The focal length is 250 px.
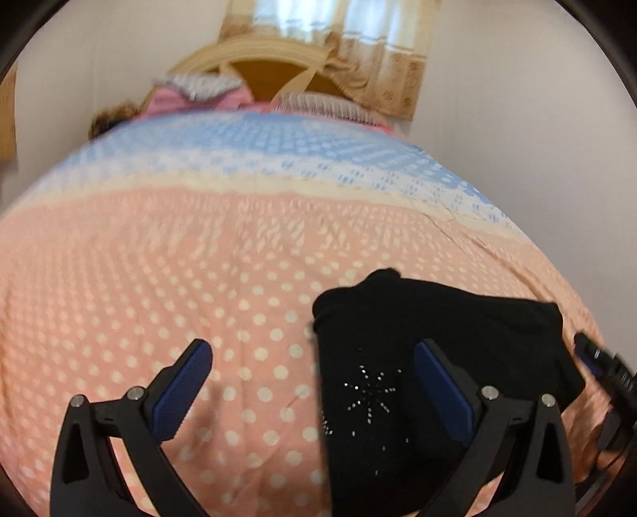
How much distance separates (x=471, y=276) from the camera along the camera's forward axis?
0.892 ft

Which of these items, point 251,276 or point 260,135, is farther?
point 260,135

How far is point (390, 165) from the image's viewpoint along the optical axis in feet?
2.06

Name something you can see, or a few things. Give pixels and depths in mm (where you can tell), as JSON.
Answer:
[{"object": "black pants", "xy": [484, 338]}, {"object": "pink dotted bedspread", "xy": [199, 278], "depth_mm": 219}]

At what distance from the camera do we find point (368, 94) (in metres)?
1.40

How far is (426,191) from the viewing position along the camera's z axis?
52.2 centimetres

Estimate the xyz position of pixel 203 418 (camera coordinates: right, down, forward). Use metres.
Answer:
(-0.070, 0.096, 0.127)

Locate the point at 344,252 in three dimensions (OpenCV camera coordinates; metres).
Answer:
(0.036, -0.020, 0.258)

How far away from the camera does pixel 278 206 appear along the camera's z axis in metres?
0.33

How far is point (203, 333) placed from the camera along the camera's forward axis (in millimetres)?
174

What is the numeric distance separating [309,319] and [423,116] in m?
2.12

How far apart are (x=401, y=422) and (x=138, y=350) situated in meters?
0.19

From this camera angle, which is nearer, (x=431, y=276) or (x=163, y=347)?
(x=163, y=347)

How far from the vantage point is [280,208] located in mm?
328

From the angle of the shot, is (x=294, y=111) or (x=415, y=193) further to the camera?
(x=294, y=111)

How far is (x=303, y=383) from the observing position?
0.15m

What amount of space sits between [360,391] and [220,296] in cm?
14.2

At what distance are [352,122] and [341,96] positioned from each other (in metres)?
0.39
